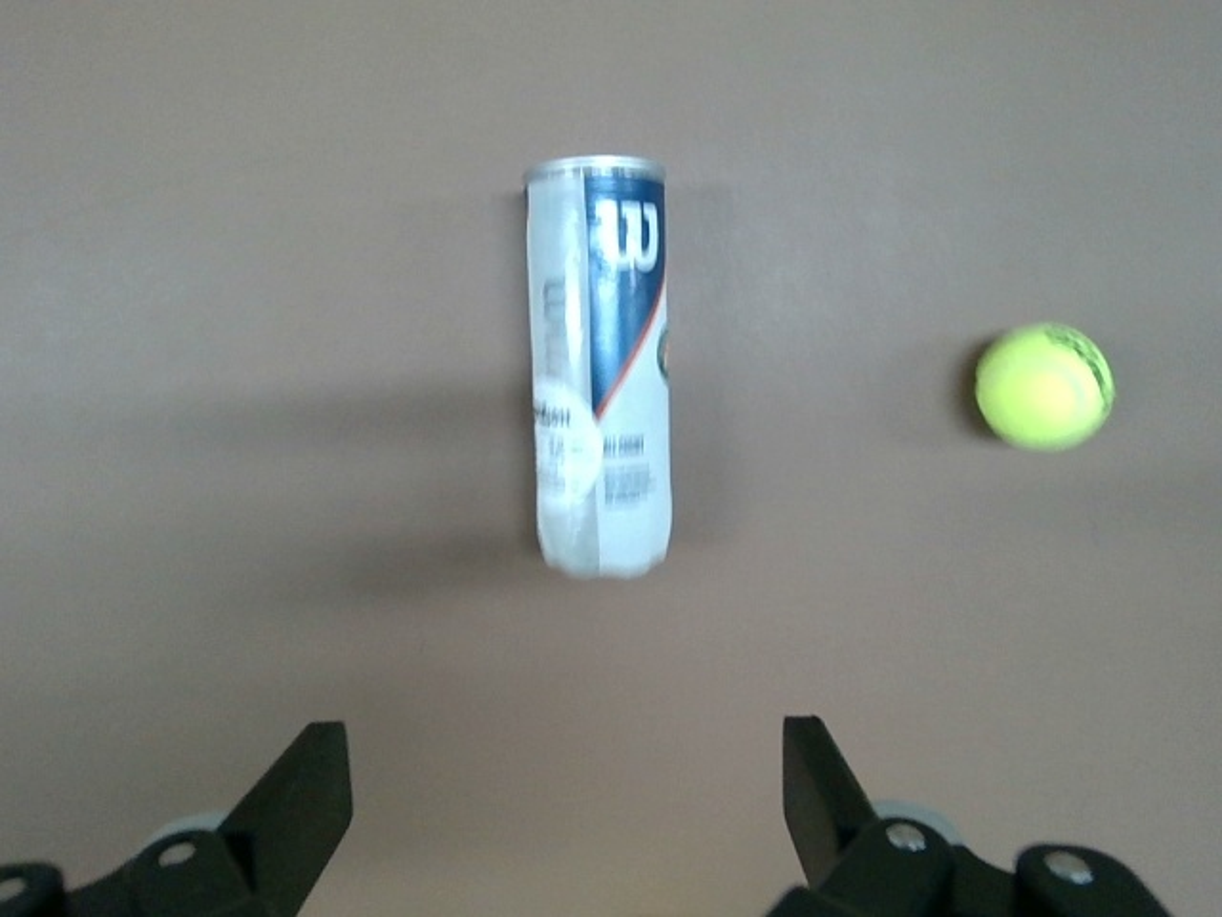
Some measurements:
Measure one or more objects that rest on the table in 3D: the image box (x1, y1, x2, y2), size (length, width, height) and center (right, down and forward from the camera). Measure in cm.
1. yellow tennis ball: [976, 323, 1115, 451], [6.7, 6.1, 5.8], [23.6, -4.1, 41.4] cm

